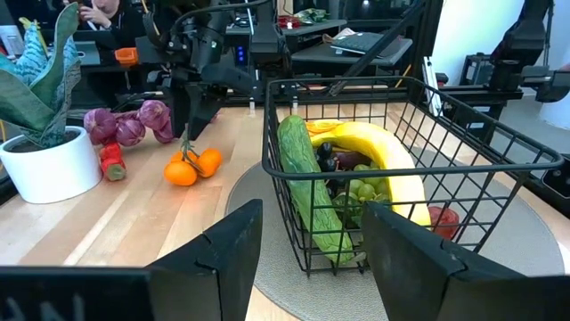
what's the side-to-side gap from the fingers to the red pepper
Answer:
271 millimetres left
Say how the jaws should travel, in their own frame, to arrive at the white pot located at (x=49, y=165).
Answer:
314 millimetres left, 71 millimetres down and 243 millimetres forward
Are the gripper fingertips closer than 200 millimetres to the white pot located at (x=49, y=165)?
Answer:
no
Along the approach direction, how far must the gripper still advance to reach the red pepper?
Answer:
302 millimetres
